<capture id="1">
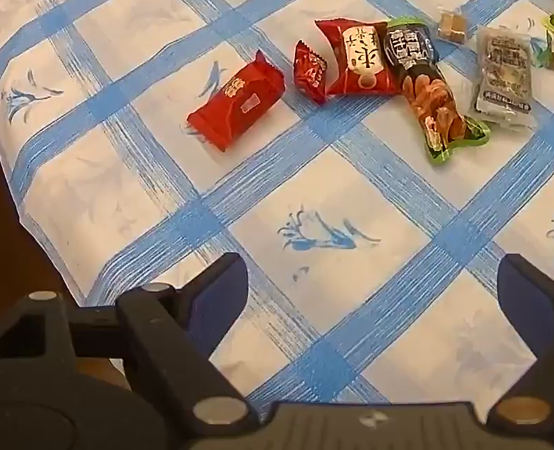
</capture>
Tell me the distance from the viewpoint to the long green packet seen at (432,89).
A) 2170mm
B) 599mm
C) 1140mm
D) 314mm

D

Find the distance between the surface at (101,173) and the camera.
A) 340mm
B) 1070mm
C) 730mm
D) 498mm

A

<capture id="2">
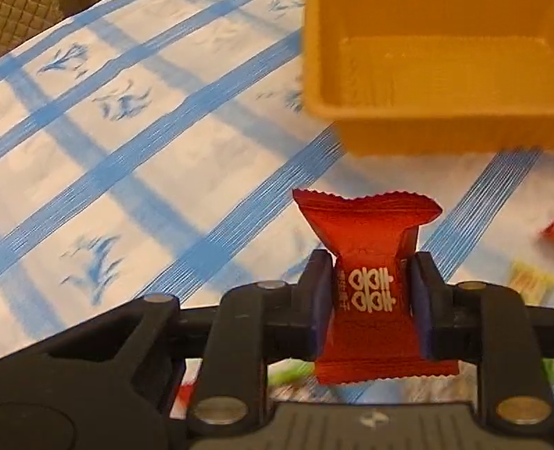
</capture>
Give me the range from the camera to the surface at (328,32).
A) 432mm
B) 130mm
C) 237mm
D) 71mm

A

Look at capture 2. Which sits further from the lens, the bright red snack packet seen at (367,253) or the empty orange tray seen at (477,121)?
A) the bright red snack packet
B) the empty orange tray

B

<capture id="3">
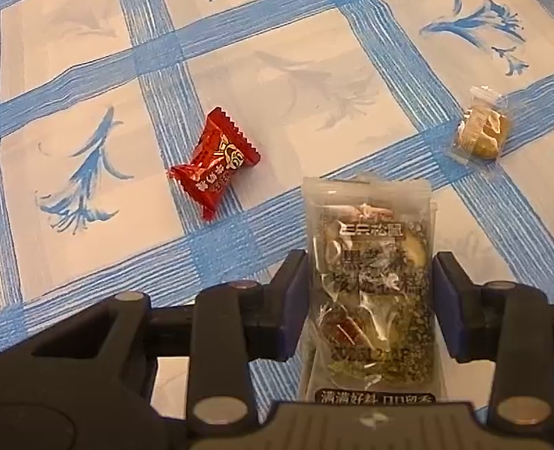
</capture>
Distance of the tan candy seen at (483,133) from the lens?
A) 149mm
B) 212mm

B

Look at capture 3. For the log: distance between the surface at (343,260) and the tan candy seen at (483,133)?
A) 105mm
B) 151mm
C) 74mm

A

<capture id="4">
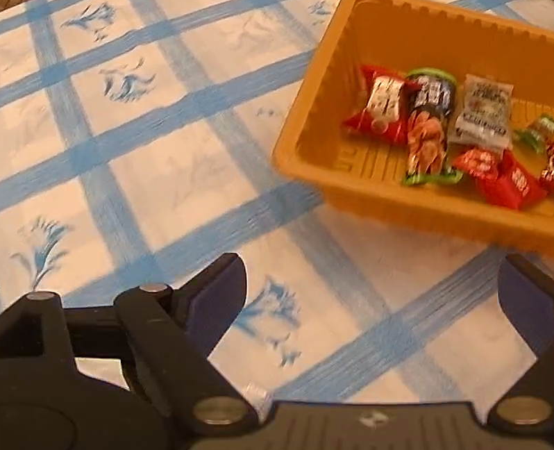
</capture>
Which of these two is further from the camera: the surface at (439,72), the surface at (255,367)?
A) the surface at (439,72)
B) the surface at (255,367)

A

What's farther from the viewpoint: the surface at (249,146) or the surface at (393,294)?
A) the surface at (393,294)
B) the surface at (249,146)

B

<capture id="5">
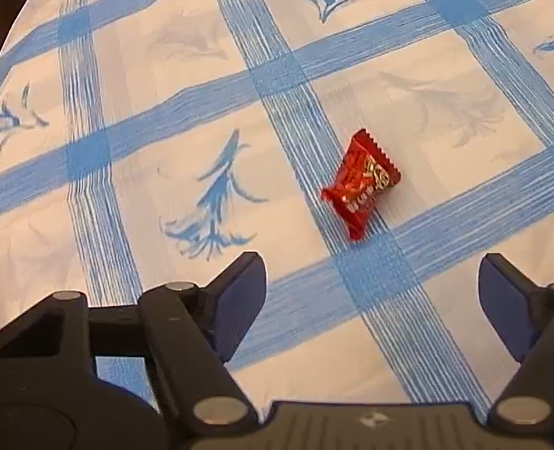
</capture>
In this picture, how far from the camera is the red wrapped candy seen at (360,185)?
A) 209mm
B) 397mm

A

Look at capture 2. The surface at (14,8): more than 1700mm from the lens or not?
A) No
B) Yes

A

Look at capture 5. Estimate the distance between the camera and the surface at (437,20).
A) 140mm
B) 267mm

B

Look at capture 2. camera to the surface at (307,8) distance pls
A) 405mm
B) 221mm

A

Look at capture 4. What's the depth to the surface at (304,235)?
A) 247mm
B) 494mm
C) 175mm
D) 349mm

D

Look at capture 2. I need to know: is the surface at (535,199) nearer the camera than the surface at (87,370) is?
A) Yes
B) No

B

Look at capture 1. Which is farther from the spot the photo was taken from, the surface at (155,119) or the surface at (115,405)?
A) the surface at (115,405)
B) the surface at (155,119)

B

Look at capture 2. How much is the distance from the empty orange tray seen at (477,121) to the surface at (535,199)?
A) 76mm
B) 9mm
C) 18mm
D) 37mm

A

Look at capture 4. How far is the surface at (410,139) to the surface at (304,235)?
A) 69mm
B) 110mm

B

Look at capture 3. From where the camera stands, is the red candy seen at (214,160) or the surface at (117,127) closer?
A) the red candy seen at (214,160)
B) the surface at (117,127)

A

